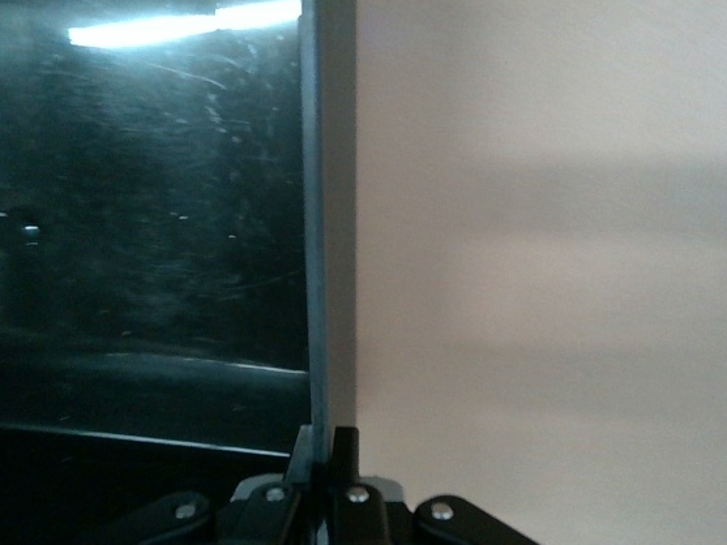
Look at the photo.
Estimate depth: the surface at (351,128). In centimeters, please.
About 20.7 cm.

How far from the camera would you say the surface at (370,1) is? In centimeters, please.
I'd estimate 19.7 cm.

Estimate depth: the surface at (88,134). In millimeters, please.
The depth is 228 mm.

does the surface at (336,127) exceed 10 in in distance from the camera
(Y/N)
N.

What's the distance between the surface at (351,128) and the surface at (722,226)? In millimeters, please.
My estimate is 162 mm.

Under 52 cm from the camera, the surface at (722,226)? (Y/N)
Y.

